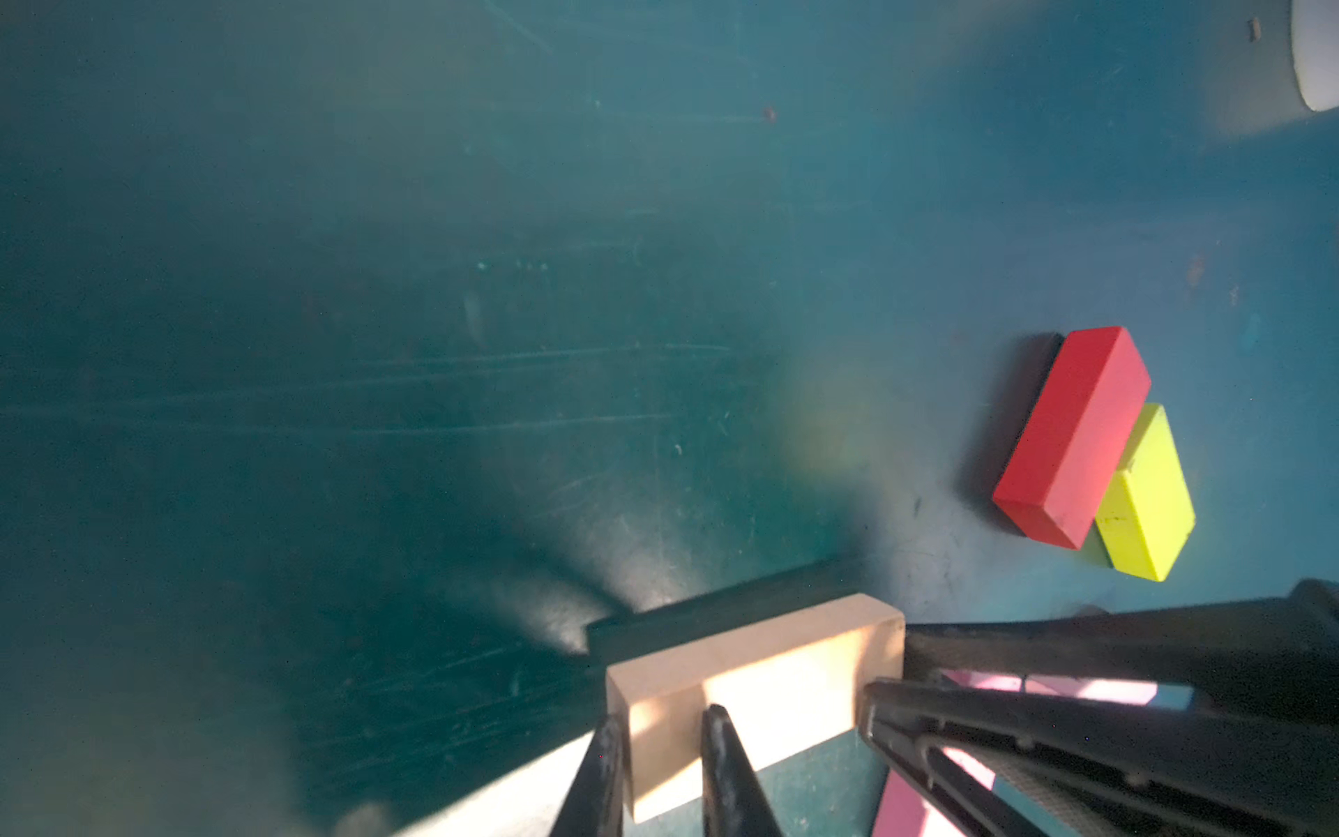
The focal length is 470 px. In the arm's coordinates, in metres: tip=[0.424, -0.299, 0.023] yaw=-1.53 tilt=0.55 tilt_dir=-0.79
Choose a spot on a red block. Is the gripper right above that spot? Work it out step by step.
Red block: pixel (1072, 434)
Where the gripper would land: (657, 724)
Error right in the image ≈ 0.134 m
Error up in the image ≈ 0.051 m
Image right, in the arm's axes = (cos(yaw), sin(yaw)) = (cos(-1.53), sin(-1.53)) = (0.041, -0.999)
Image up, in the arm's axes = (-sin(yaw), cos(yaw)) = (0.999, 0.041)
Move = error right × image right + error up × image up = 0.134 × (0.041, -0.999) + 0.051 × (0.999, 0.041) = (0.056, -0.132) m
New position = tip + move = (0.424, -0.299) + (0.056, -0.132) = (0.480, -0.431) m
Distance to move = √(0.056² + (-0.132)²) = 0.143 m
Lined up (within 0.02 m)? 0.143 ≥ 0.02, so no
